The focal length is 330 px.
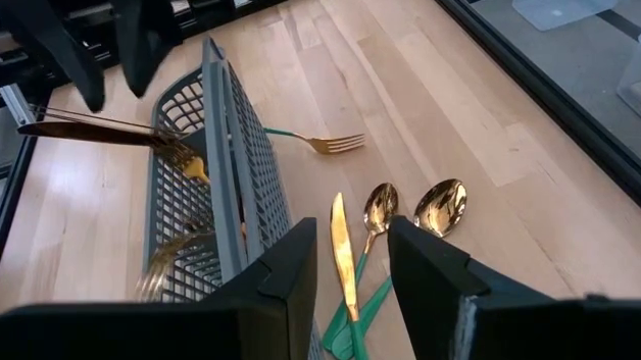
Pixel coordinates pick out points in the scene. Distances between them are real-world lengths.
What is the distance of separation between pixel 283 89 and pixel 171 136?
0.776 feet

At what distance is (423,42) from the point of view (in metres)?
0.492

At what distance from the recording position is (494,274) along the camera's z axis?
68 mm

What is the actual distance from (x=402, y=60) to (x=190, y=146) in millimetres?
327

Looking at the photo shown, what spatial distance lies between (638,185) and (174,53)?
2.268ft

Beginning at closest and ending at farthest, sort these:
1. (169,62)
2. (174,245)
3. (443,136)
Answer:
(174,245) < (443,136) < (169,62)

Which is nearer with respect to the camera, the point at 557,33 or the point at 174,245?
the point at 174,245

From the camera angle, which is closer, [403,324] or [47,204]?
[403,324]

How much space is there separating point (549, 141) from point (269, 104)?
0.355 meters

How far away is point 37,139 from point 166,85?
9.83 inches

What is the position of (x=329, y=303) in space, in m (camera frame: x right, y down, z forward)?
(0.008, 0.119, 0.323)

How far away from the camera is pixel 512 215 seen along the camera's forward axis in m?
0.331

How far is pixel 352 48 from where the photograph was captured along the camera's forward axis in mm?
517

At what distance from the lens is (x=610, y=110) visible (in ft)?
4.297

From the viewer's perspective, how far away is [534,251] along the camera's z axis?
31.0 cm

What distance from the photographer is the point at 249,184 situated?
23.2cm

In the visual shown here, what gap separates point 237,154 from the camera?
0.222 m

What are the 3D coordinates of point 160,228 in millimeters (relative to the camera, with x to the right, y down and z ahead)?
(-128, 39, 265)

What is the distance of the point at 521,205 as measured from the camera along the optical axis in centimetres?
33.4

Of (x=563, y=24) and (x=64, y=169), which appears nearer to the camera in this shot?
(x=64, y=169)

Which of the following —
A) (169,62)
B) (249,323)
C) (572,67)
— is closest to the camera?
(249,323)

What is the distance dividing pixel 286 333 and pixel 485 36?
50.5 cm

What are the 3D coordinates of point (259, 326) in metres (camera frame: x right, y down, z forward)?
(-0.008, 0.019, 0.043)
